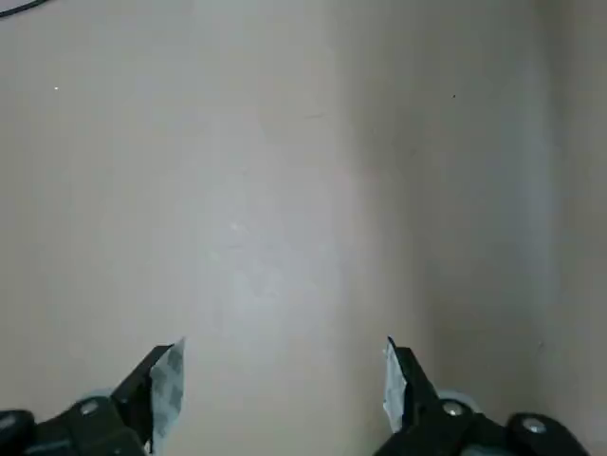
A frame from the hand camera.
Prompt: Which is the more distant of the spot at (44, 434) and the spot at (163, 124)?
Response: The spot at (163, 124).

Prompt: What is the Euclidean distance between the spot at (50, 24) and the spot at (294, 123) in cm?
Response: 35.5 cm.

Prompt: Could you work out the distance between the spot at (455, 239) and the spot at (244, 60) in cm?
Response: 38.5 cm.

